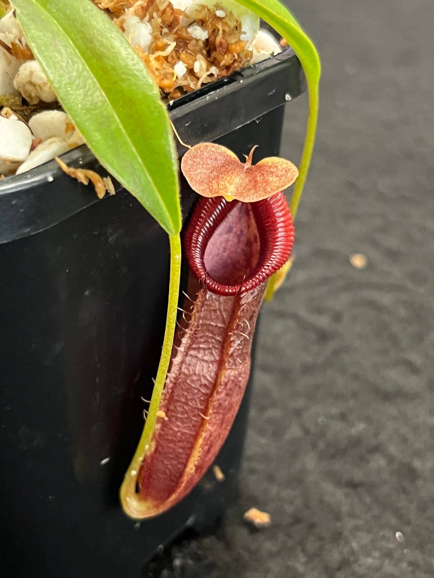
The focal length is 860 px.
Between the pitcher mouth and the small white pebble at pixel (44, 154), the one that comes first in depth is the small white pebble.
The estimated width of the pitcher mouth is 21 mm.
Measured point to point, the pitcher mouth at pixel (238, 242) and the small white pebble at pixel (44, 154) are 53 mm apart.
